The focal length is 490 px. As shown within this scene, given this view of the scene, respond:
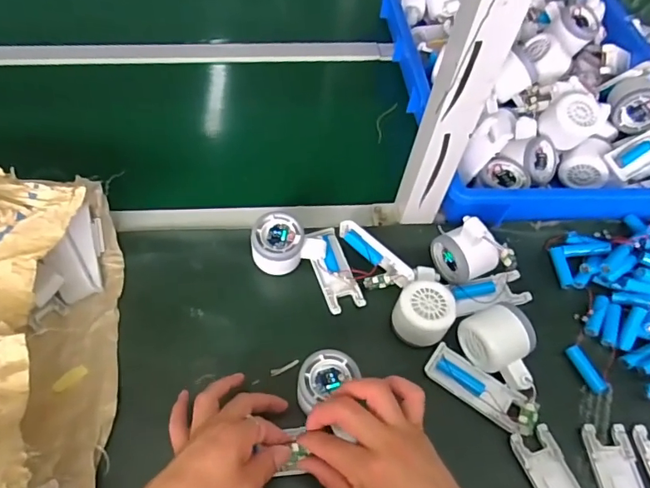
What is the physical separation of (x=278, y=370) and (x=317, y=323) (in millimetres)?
71

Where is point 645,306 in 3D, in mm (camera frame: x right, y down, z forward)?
(353, 70, 574)

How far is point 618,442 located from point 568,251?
0.712 ft

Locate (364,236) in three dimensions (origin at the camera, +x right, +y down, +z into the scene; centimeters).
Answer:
(4.5, -0.8, 57.7)

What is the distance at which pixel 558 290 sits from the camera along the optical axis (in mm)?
601

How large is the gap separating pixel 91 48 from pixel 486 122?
2.727 feet

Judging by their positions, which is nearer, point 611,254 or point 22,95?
point 611,254

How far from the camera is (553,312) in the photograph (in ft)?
1.927

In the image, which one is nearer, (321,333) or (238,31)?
(321,333)

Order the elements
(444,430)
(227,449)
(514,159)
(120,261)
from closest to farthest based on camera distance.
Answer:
(227,449) → (444,430) → (120,261) → (514,159)

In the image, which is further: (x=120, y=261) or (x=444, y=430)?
(x=120, y=261)

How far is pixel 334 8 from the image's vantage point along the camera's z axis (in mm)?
1156

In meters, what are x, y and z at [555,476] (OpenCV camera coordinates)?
(0.214, 0.217, 0.478)

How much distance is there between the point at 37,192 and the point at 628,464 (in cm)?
62.4

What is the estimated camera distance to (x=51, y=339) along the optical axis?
50.5 centimetres

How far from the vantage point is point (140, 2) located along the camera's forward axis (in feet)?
3.595

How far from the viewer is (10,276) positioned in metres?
0.437

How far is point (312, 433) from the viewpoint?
1.376 ft

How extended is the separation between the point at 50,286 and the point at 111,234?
88mm

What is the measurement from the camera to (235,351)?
523mm

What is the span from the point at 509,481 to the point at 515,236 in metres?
0.284

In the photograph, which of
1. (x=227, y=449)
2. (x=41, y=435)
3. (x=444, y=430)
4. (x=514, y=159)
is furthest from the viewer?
(x=514, y=159)

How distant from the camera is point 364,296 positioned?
1.830ft
